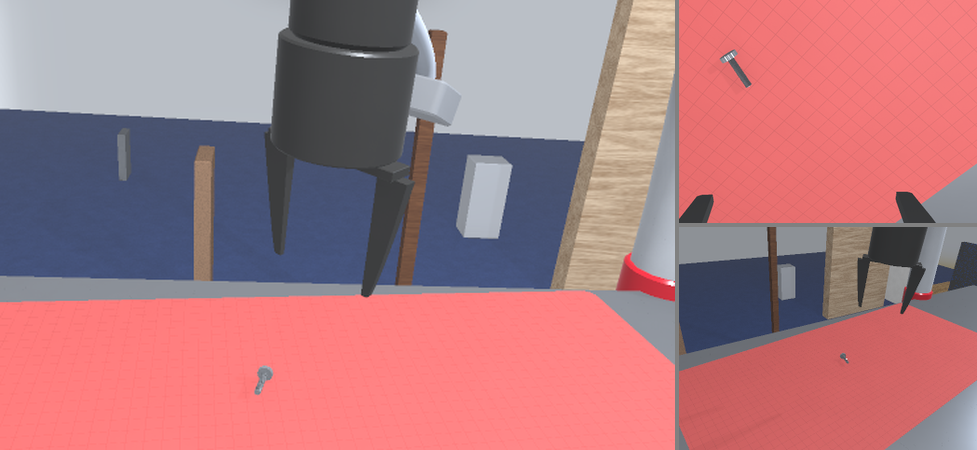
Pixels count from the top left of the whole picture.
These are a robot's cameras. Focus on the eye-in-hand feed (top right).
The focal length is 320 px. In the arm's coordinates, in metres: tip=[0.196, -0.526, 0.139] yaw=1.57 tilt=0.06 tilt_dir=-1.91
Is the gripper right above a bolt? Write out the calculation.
Bolt: pixel (735, 67)
Spot straight below the gripper: (813, 77)
Gap right in the picture ≈ -0.052 m
Gap up in the picture ≈ 0.010 m
Picture right, in the arm's axes = (cos(yaw), sin(yaw)) = (cos(1.57), sin(1.57)) = (0.001, 1.000)
Picture up, in the arm's axes = (-sin(yaw), cos(yaw)) = (-1.000, 0.001)
Move = gap right × picture right + gap up × picture up = -0.052 × (0.001, 1.000) + 0.010 × (-1.000, 0.001) = (-0.010, -0.052) m
Goal = tip + move = (0.196, -0.526) + (-0.010, -0.052) = (0.186, -0.578) m
Length of the move = √((-0.010)² + (-0.052)²) = 0.053 m
Lined up (within 0.02 m)? 0.053 ≥ 0.02, so no
